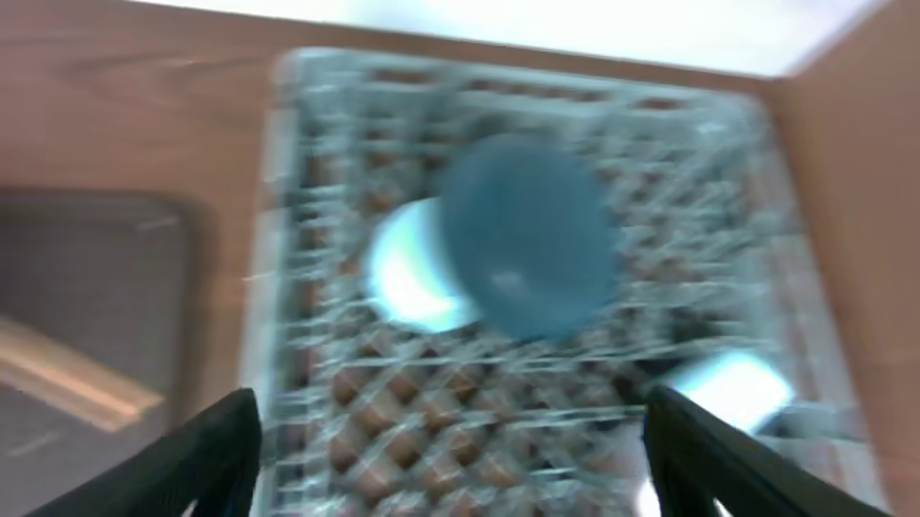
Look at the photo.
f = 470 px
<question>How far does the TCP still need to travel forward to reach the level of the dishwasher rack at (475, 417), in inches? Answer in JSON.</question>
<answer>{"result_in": 9.8}</answer>
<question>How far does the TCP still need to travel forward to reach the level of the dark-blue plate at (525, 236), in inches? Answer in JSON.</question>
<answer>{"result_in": 10.9}</answer>
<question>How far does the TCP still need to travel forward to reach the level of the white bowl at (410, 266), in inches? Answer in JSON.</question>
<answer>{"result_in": 10.4}</answer>
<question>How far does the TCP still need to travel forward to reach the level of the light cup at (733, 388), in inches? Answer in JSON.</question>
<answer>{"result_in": 9.3}</answer>
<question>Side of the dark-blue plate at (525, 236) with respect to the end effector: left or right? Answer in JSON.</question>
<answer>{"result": "right"}</answer>
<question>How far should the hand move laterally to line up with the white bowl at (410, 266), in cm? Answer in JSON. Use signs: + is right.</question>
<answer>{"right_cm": -3.8}</answer>
